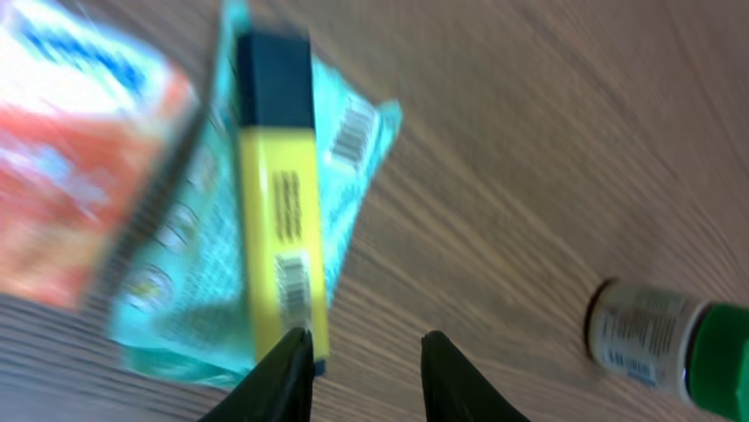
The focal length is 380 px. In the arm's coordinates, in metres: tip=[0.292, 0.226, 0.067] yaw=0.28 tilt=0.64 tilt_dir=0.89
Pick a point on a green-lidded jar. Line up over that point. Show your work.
Green-lidded jar: pixel (667, 338)
Going straight down, the gripper lands at: (316, 308)
Gap right in the image ≈ 0.222 m
Gap up in the image ≈ -0.052 m
Image right, in the arm's axes = (cos(yaw), sin(yaw)) = (cos(0.28), sin(0.28)) = (0.961, 0.276)
Image up, in the arm's axes = (-sin(yaw), cos(yaw)) = (-0.276, 0.961)
Move = gap right × image right + gap up × image up = 0.222 × (0.961, 0.276) + (-0.052) × (-0.276, 0.961) = (0.228, 0.011) m
Goal = tip + move = (0.292, 0.226) + (0.228, 0.011) = (0.520, 0.237) m
Distance to move = √(0.228² + 0.011²) = 0.228 m
Lined up before the move (within 0.02 m)? 0.228 ≥ 0.02, so no
